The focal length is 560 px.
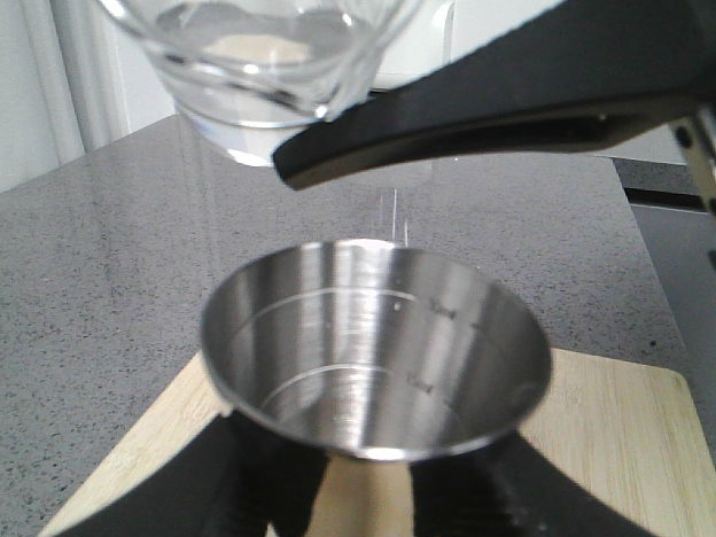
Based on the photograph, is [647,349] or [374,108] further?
[647,349]

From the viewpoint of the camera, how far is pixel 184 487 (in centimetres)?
7.2

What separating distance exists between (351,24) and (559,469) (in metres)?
0.084

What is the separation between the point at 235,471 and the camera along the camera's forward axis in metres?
0.087

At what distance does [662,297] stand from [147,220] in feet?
1.477

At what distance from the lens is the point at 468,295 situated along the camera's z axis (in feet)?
0.317

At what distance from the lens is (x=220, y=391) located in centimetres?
7.6

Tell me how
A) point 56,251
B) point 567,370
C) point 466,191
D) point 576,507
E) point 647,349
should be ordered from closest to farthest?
1. point 576,507
2. point 567,370
3. point 647,349
4. point 56,251
5. point 466,191

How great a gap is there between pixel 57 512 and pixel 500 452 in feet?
0.848

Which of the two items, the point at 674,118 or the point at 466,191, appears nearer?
the point at 674,118

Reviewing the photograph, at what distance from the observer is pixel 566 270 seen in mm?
476

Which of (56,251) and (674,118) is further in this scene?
(56,251)

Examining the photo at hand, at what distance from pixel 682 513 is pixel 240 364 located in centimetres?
24.8

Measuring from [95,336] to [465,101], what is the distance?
1.178 feet

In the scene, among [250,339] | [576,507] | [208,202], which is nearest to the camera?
[576,507]

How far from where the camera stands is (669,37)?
0.080m

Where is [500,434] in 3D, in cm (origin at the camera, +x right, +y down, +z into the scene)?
(2.1, 2.5, 8.6)

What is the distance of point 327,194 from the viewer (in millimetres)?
605

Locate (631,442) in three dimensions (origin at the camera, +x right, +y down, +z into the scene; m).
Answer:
(0.136, 0.086, 0.289)

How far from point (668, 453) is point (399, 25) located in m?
0.254

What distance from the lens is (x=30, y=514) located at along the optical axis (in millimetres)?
267

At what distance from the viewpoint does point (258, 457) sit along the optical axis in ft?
0.301

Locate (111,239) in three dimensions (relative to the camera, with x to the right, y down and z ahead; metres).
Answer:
(-0.218, -0.026, 0.504)
